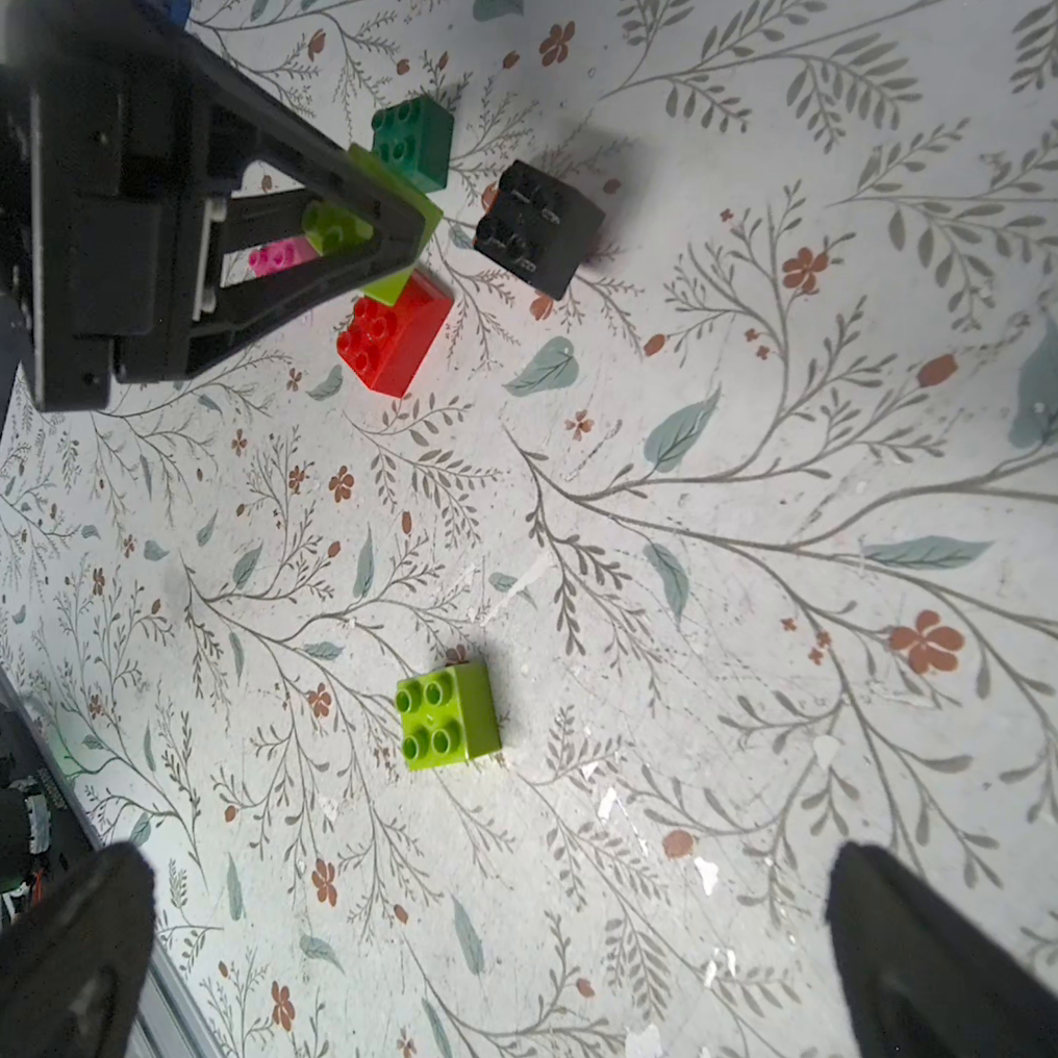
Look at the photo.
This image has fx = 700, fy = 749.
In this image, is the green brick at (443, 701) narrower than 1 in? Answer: nope
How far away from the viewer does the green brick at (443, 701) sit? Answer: approx. 25.9 cm
